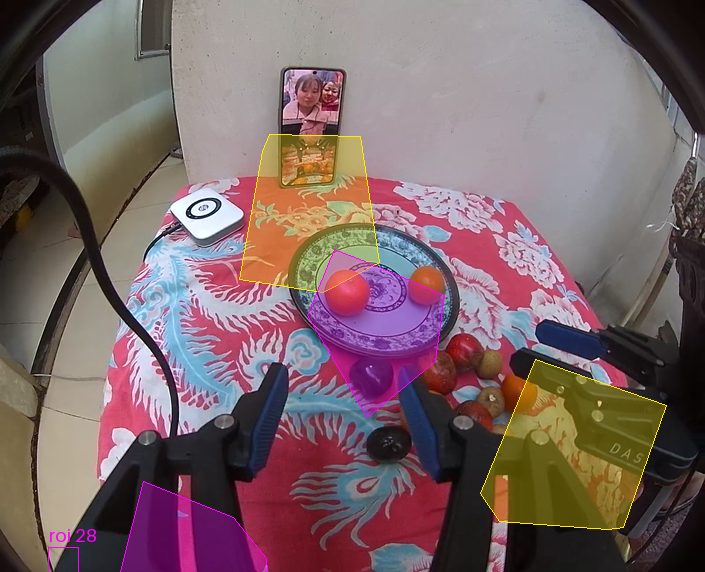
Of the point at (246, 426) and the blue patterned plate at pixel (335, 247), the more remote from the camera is the blue patterned plate at pixel (335, 247).
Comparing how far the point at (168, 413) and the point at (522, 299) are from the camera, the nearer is the point at (168, 413).
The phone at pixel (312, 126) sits 27.5cm from the camera.
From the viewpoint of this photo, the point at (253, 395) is 9.2cm away.
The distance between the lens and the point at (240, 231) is 26.4cm.
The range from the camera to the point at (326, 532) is 11.7cm.
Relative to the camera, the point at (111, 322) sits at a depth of 75.9cm.
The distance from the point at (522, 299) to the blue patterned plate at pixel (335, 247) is 21.7cm.
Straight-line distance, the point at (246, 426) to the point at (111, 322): 109.6cm.
